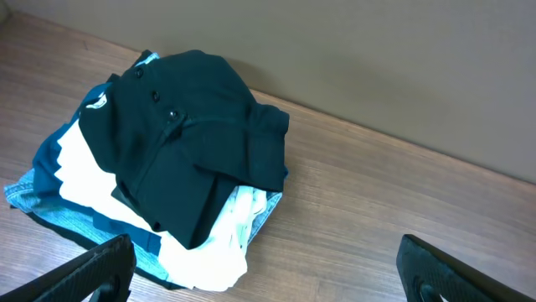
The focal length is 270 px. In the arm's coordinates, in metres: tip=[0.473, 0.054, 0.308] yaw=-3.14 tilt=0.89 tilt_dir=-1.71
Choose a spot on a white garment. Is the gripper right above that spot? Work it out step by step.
White garment: pixel (214, 248)
Where the gripper would land: (232, 265)
Error right in the picture: about -0.019 m
Error up in the picture: about 0.016 m
Picture right, in the arm's axes = (cos(yaw), sin(yaw)) = (cos(-3.14), sin(-3.14)) = (-1.000, -0.002)
Picture up, in the arm's axes = (-sin(yaw), cos(yaw)) = (0.002, -1.000)
Move = error right * picture right + error up * picture up = -0.019 * (-1.000, -0.002) + 0.016 * (0.002, -1.000) = (0.019, -0.016) m
Target = tip + move = (0.473, 0.054) + (0.019, -0.016) = (0.492, 0.038) m
Distance to move = sqrt(0.019^2 + (-0.016)^2) = 0.025 m
Lined up (within 0.02 m)? 0.025 >= 0.02, so no
